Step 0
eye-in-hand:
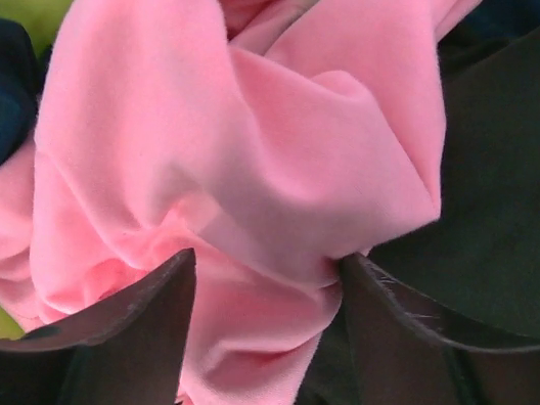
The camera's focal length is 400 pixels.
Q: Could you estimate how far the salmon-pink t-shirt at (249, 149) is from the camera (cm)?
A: 12.1
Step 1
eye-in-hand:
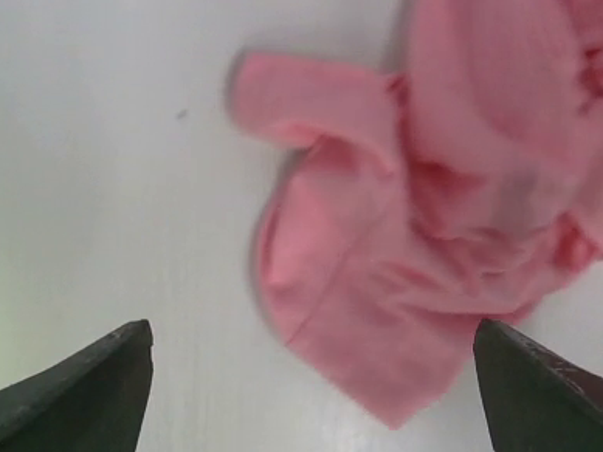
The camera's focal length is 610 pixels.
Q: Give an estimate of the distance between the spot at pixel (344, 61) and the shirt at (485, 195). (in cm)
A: 11.5
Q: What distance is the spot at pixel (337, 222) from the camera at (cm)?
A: 35.4
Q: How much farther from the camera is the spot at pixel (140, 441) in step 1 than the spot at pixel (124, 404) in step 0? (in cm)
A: 25.9
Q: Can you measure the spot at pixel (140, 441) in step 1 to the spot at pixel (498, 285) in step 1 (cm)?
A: 23.1
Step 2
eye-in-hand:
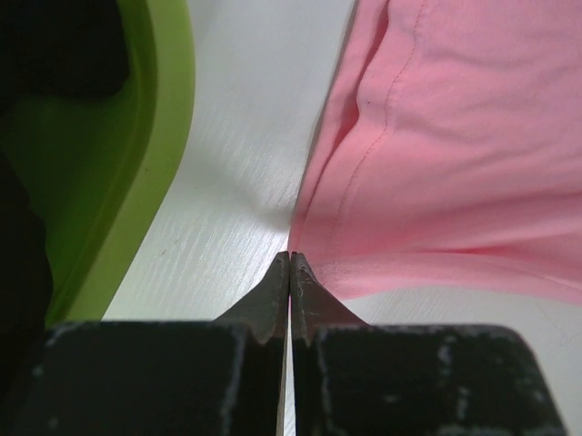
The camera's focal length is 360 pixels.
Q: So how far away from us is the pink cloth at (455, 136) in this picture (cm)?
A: 19.0
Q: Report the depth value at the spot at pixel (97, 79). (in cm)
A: 12.4
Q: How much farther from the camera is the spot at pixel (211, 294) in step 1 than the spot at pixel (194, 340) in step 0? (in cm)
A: 19.9
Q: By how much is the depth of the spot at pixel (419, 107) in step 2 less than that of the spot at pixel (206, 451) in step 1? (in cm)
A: 16.6
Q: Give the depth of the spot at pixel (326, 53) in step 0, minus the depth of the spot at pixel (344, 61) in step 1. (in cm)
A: -20.8
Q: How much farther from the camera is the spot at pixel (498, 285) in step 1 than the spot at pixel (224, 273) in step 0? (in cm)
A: 21.7
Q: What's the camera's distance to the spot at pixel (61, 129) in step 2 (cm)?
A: 13.4
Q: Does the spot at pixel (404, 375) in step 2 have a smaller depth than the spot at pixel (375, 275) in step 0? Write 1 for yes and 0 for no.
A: 1
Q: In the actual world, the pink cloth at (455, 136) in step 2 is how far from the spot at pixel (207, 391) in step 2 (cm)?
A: 19.7
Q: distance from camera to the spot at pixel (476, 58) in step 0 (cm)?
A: 19.5
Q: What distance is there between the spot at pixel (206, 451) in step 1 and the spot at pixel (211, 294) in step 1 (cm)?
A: 9.3
